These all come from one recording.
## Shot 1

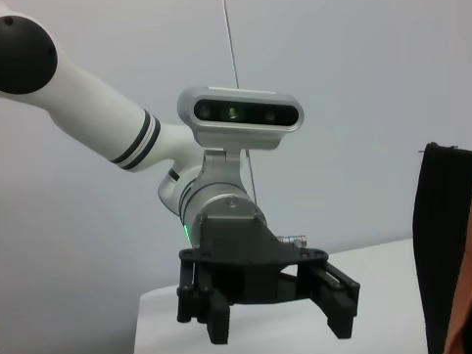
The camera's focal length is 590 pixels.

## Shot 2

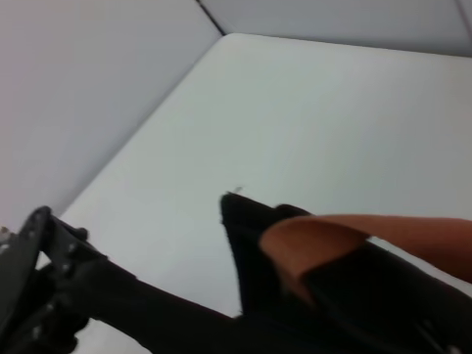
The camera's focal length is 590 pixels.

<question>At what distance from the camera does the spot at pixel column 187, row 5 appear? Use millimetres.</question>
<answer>808</answer>
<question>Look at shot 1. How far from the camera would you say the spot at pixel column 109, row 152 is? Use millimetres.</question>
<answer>580</answer>
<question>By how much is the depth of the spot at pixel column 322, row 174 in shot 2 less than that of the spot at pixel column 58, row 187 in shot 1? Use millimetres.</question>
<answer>330</answer>
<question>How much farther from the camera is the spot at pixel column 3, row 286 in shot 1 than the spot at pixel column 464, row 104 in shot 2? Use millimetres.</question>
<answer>387</answer>
